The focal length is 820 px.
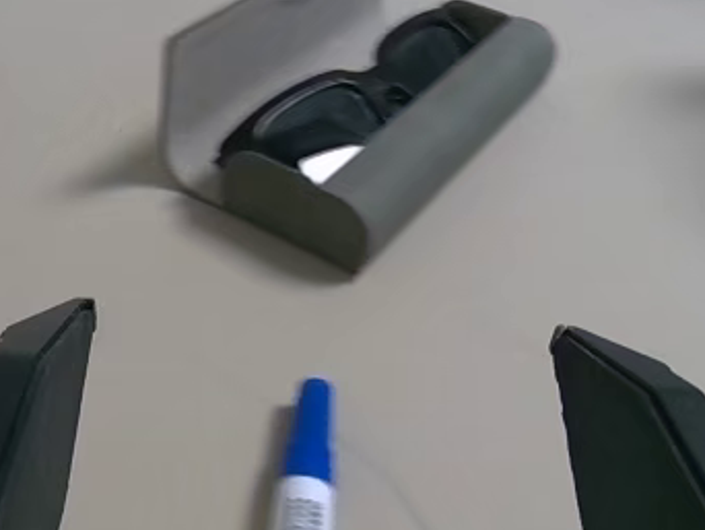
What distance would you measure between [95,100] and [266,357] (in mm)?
146

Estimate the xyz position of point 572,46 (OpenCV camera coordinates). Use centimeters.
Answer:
(10.4, -10.5, 41.2)

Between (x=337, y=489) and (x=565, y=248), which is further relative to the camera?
(x=565, y=248)

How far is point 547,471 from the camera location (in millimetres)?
226

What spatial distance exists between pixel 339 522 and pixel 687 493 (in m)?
0.127

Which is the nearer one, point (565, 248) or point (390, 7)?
point (565, 248)

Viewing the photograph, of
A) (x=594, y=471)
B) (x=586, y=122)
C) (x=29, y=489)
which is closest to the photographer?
(x=29, y=489)

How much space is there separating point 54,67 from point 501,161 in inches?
7.42

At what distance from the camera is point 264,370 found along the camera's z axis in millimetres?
237

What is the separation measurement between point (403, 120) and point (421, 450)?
0.126m

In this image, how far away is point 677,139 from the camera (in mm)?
358

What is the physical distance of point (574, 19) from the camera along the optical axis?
17.02 inches

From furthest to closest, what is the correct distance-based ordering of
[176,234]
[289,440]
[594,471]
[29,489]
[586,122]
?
[586,122]
[176,234]
[289,440]
[594,471]
[29,489]

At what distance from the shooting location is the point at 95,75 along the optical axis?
13.17 inches

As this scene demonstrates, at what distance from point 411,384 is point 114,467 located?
8.8 centimetres

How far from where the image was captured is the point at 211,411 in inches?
8.80

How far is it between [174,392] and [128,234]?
6.9 cm

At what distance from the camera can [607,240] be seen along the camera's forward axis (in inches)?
11.87

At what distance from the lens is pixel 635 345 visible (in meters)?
0.261

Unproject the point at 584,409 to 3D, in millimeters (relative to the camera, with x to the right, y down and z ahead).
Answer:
(32, 20, 118)

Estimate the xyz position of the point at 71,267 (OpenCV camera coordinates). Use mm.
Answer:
(-91, 1, 255)

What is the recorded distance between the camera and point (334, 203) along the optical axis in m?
0.259
